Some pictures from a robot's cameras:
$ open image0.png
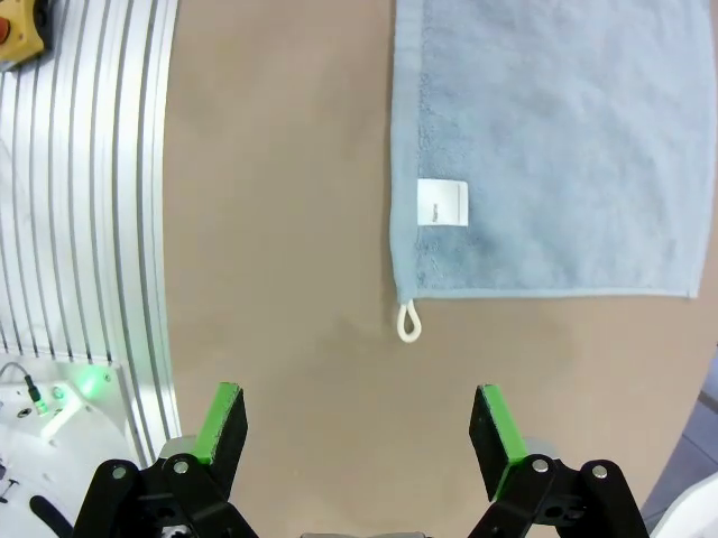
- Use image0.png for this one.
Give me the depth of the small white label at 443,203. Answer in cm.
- 26.9 cm.
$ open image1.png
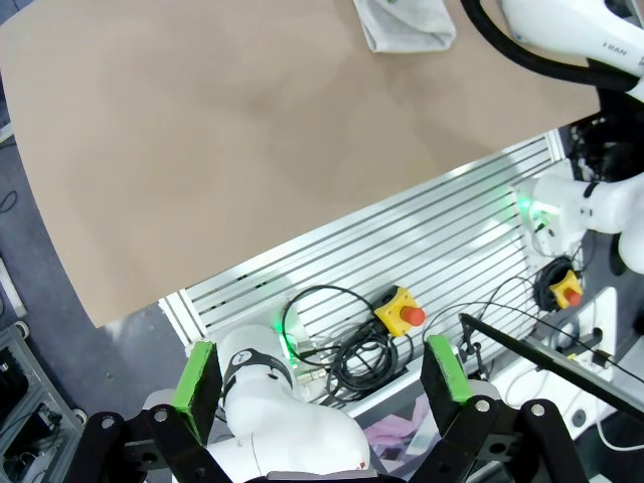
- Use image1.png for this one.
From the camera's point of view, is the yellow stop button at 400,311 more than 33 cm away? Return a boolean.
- True
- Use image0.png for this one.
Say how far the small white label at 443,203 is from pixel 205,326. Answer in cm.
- 18.6 cm.
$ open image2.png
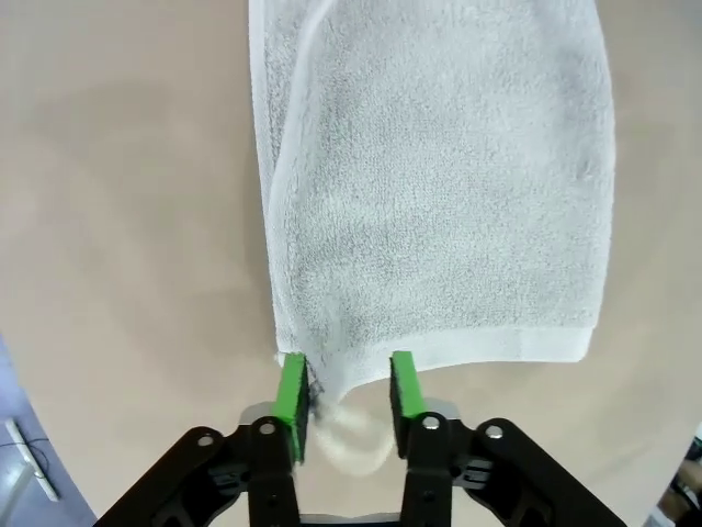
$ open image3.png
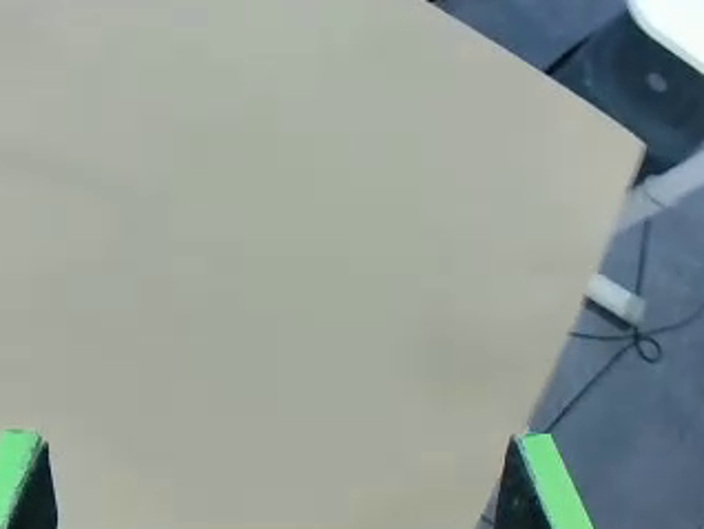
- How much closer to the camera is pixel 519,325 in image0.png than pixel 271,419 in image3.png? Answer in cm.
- 30.5 cm.
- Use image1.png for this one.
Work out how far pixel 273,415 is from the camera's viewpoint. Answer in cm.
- 43.5 cm.
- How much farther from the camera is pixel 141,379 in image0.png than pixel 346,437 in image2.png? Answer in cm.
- 20.1 cm.
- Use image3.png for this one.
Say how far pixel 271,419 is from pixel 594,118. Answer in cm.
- 41.5 cm.
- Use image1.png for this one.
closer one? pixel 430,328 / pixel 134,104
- Pixel 134,104.
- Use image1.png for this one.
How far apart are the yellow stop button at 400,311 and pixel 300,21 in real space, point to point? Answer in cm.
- 56.9 cm.
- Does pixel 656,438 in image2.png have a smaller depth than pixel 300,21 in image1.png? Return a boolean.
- True
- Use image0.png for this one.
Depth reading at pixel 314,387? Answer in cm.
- 29.5 cm.
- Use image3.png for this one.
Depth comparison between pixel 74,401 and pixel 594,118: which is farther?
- Pixel 594,118.
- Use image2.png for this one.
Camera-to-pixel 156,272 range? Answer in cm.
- 17.6 cm.
